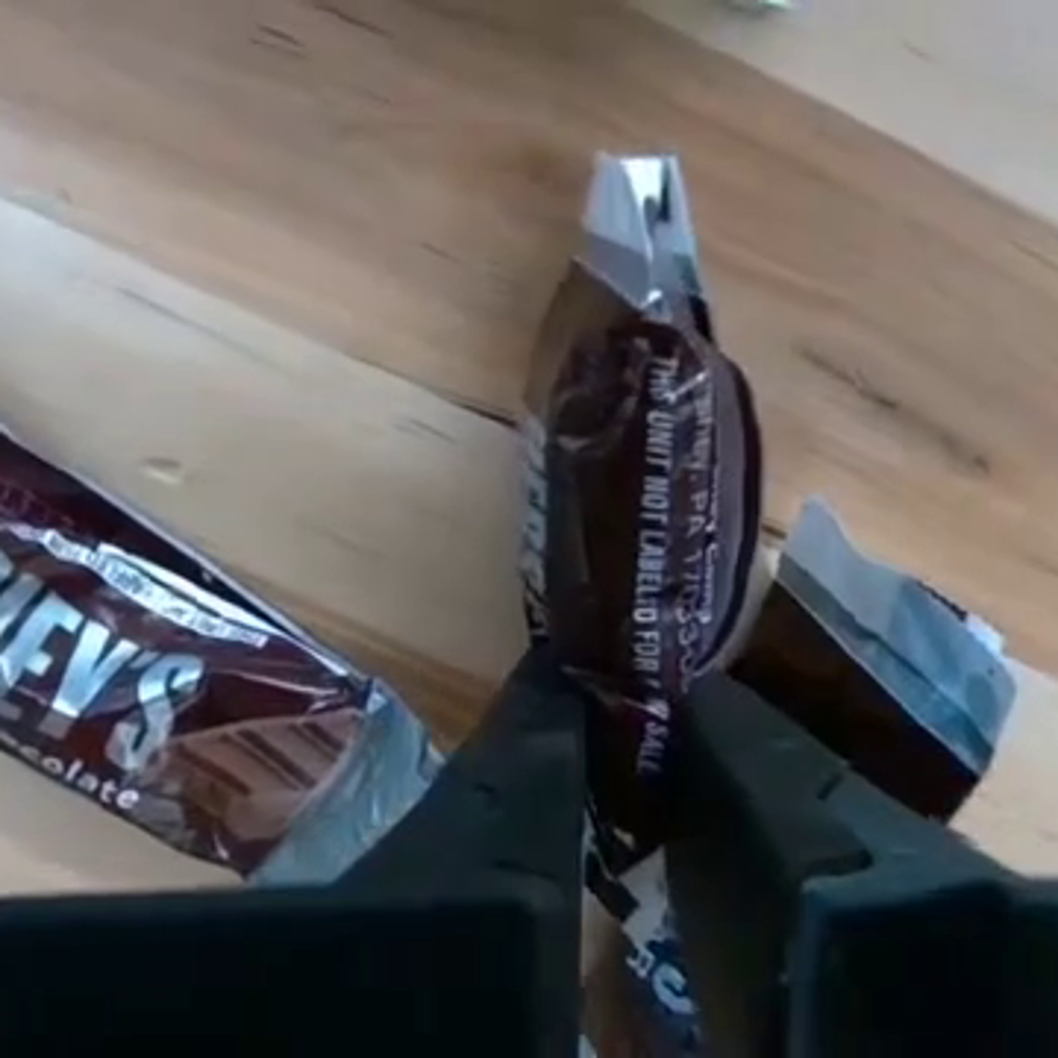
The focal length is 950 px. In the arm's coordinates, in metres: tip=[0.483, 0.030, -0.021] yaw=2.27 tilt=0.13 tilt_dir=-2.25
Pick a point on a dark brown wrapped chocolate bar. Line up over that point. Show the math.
Dark brown wrapped chocolate bar: at (636, 504)
Going straight down, the gripper lands at: (629, 666)
Error right in the image ≈ -0.001 m
Error up in the image ≈ 0.025 m
Image right, in the arm's axes = (cos(yaw), sin(yaw)) = (cos(2.27), sin(2.27)) = (-0.644, 0.765)
Image up, in the arm's axes = (-sin(yaw), cos(yaw)) = (-0.765, -0.644)
Move = error right * image right + error up * image up = -0.001 * (-0.644, 0.765) + 0.025 * (-0.765, -0.644) = (-0.018, -0.017) m
Goal = tip + move = (0.483, 0.030) + (-0.018, -0.017) = (0.465, 0.013) m
Distance to move = sqrt((-0.018)^2 + (-0.017)^2) = 0.025 m
Lined up before moving (within 0.02 m)? 0.025 >= 0.02, so no
